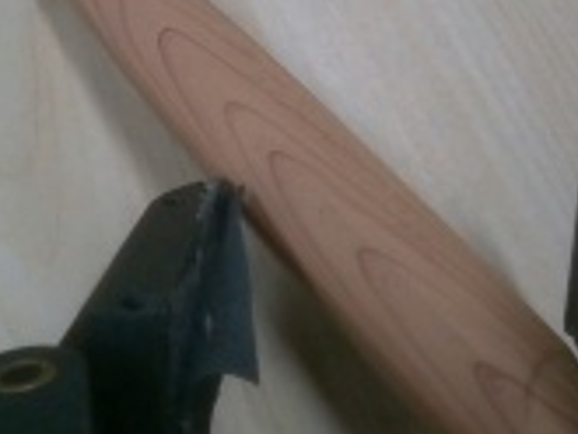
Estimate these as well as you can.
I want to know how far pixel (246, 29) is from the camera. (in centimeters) Roughly 13.3 cm.
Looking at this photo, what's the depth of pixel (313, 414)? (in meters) Roughly 0.113 m.
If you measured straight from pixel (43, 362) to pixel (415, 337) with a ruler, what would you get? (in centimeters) Roughly 4.7 cm.
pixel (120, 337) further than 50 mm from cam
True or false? True.
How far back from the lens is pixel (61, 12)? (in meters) Roughly 0.134 m.
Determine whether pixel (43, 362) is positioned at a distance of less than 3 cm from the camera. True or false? False.
